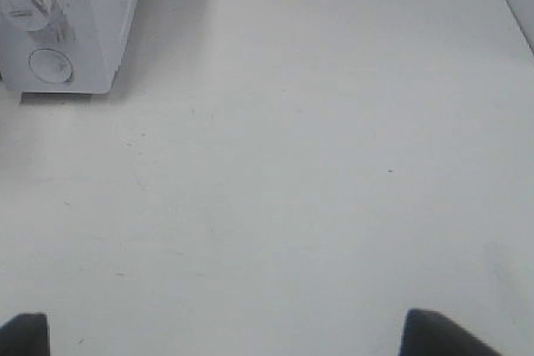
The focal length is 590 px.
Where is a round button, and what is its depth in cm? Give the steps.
Pixel: (51, 65)
Edge pixels: (30, 66), (71, 66)
Span in the image = 71 - 30 = 41 px
Actual span ≈ 3.5 cm
Distance from the camera = focal length × actual span / span in the image = 590 × 3.5 / 41 = 50.4 cm
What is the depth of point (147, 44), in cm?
59.8
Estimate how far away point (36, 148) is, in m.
0.504
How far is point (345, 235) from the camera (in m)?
0.441
